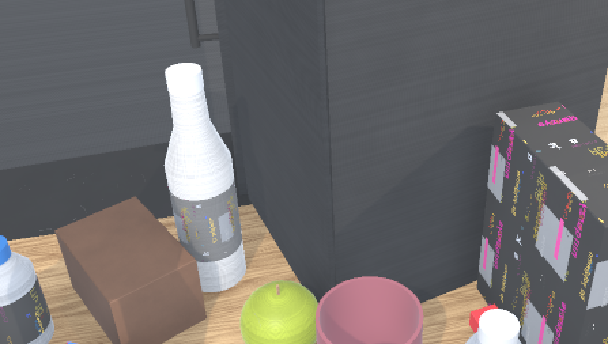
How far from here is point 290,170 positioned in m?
0.638

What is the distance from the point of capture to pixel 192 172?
0.633 m

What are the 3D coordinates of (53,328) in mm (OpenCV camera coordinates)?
(-229, 143, 690)

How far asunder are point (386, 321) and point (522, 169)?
17.2 centimetres

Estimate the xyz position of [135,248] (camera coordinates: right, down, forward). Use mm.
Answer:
(-151, 68, 662)

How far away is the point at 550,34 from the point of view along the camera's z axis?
0.562 meters

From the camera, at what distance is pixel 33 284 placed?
2.120ft

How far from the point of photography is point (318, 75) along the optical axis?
19.73 inches

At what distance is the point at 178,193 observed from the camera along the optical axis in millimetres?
650

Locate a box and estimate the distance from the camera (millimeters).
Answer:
(132, 276), 632 millimeters

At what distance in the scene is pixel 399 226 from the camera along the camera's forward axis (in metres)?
0.611

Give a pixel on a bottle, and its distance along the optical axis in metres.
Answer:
(201, 184), 0.639 metres

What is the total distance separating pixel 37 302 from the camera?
655 millimetres

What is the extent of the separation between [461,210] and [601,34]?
202 mm
